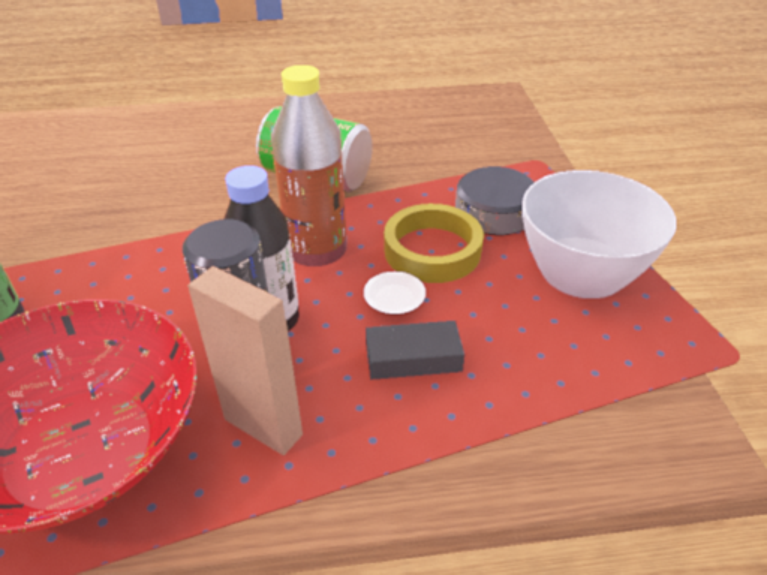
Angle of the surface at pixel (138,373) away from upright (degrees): 44
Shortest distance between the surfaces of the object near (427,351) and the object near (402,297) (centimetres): 2.7
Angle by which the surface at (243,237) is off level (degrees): 1
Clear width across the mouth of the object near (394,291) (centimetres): 4.7
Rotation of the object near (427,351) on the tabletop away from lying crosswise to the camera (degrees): 6
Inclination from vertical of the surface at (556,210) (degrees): 22
